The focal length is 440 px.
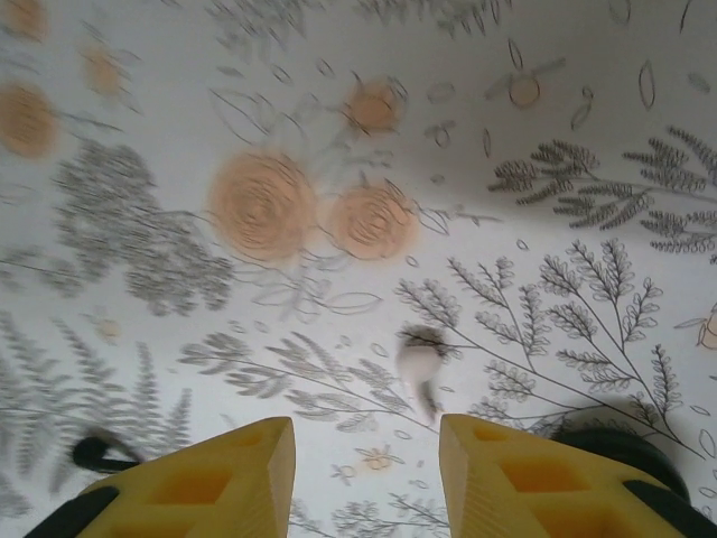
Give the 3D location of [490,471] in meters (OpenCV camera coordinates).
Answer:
(0.020, 0.031, 0.066)

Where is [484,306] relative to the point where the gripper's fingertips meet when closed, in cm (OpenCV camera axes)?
(4.2, -2.2, 6.2)

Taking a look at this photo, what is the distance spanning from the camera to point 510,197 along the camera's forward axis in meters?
0.14

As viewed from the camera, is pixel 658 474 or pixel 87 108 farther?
pixel 87 108

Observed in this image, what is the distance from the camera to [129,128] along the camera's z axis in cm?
16.6

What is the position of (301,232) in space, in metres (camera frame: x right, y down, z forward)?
(-0.022, -0.013, 0.162)

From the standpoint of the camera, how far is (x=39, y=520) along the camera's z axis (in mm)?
229

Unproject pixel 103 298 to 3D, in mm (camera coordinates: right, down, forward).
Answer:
(-111, 13, 187)

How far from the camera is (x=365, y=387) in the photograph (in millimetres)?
172

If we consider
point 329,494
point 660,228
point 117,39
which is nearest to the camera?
point 660,228

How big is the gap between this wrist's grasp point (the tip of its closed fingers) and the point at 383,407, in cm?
8.2

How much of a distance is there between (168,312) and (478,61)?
0.15 m

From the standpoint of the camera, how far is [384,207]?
0.15m

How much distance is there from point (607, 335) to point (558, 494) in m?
0.11

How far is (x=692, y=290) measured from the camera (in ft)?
0.46

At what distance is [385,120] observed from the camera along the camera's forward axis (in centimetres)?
14.7

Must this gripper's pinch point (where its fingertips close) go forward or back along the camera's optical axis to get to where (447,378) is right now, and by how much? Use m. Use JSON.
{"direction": "forward", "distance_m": 0.071}

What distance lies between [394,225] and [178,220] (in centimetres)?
8.5

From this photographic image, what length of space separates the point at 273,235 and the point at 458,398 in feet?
0.30

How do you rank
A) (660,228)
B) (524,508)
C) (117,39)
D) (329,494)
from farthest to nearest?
1. (329,494)
2. (117,39)
3. (660,228)
4. (524,508)

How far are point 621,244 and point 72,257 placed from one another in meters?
0.21

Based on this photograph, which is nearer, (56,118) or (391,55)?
(391,55)

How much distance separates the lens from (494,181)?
145mm

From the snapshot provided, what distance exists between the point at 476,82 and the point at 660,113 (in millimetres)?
56

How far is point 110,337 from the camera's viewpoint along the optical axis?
0.19 m

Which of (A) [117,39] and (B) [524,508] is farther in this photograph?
(A) [117,39]

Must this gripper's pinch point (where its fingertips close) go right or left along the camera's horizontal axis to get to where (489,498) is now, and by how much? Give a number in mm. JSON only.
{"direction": "right", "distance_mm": 17}
